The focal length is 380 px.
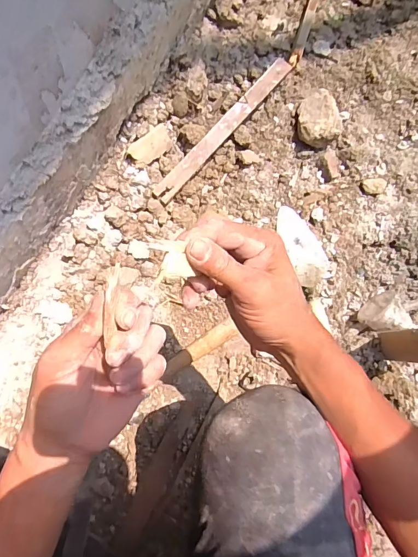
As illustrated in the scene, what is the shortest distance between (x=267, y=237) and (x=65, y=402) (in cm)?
19.2

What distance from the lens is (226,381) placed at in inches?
25.42

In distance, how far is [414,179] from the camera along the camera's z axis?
79.2 centimetres

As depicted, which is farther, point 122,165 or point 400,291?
point 400,291

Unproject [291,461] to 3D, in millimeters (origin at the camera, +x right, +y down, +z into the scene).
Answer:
(60, 134, 275)

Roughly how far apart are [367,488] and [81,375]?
0.820ft

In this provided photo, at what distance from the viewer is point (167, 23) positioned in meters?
0.576

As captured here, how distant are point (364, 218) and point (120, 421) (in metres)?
0.654

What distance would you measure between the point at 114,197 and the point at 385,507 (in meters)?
0.561

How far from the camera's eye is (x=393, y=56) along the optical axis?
0.774 meters

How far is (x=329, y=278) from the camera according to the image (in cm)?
73.4

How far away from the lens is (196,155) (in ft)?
2.224

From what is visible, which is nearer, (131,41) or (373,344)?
(131,41)

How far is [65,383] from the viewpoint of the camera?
0.853 ft

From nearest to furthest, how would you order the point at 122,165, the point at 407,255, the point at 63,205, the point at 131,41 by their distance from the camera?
the point at 131,41 → the point at 63,205 → the point at 122,165 → the point at 407,255

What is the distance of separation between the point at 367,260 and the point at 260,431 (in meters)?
0.620

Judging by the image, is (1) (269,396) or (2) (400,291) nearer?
(1) (269,396)

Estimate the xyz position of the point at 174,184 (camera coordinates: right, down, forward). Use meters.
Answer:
(-0.061, -0.167, 0.667)

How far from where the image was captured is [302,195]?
0.754 metres

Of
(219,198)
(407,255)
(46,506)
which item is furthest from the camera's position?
(407,255)

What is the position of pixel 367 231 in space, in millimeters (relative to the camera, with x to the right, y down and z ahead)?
(322, -95, 763)

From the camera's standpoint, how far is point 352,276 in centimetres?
81.2

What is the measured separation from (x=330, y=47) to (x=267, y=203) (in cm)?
34.5
